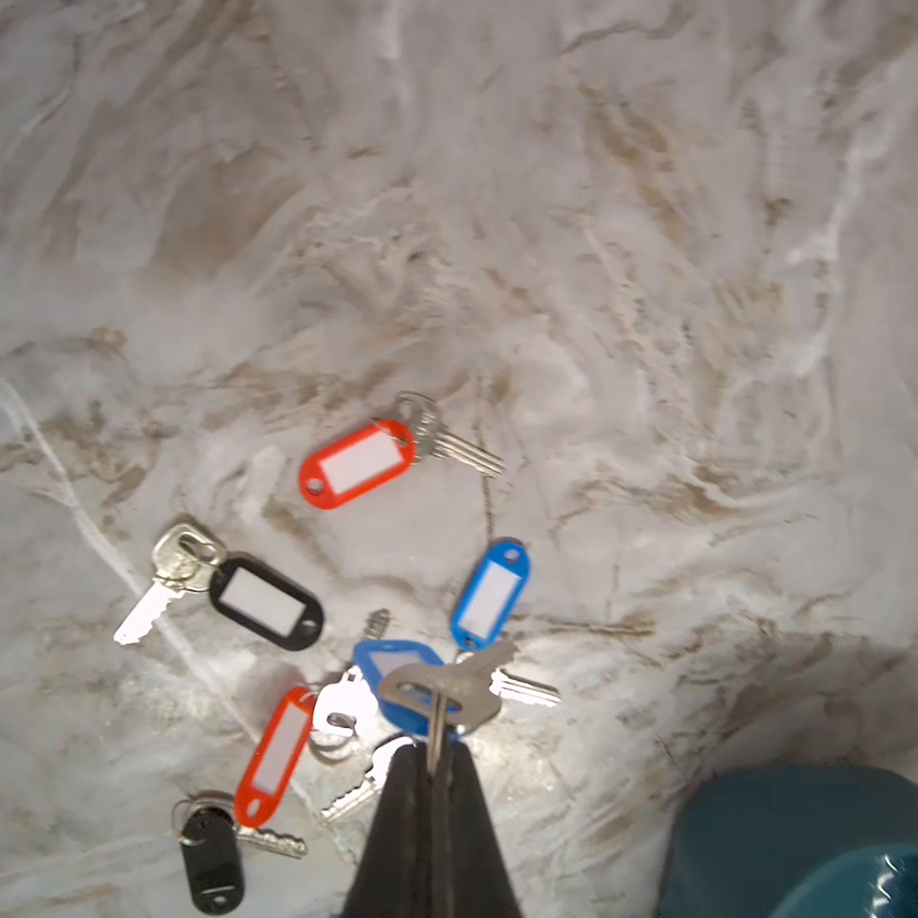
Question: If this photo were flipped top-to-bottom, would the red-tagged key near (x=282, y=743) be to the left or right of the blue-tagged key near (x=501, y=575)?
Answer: left

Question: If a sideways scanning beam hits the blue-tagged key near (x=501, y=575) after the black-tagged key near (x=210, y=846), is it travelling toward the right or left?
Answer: right

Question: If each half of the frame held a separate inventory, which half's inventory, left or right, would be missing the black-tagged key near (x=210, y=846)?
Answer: right

